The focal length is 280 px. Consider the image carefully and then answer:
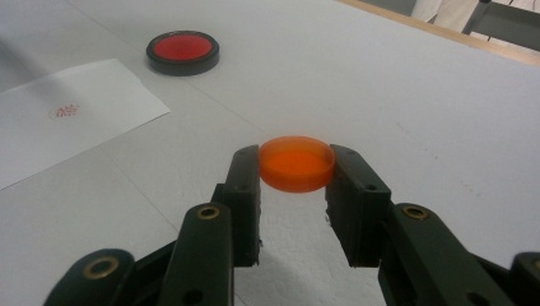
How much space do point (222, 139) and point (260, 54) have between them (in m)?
0.133

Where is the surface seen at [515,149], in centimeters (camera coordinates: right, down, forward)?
(18.9, -0.2, 21.1)

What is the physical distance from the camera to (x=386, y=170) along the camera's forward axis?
189 millimetres

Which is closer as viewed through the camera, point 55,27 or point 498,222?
point 498,222

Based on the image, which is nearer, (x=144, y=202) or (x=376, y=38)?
(x=144, y=202)

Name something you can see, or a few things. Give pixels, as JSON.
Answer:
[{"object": "orange cap", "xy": [296, 165]}]

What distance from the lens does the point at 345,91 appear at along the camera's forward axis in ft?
0.829

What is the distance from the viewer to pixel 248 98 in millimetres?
236

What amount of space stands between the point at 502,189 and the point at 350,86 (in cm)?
14.0

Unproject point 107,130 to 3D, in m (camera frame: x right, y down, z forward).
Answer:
(-0.117, -0.016, 0.200)

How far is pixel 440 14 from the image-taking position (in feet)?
5.984

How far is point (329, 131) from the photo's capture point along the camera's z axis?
0.214 m

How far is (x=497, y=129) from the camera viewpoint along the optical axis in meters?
0.227

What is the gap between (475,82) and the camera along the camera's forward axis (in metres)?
0.277

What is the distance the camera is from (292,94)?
0.800 feet

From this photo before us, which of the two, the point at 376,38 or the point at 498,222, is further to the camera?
the point at 376,38

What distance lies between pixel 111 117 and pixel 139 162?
55 mm

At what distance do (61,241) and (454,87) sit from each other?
1.089 ft
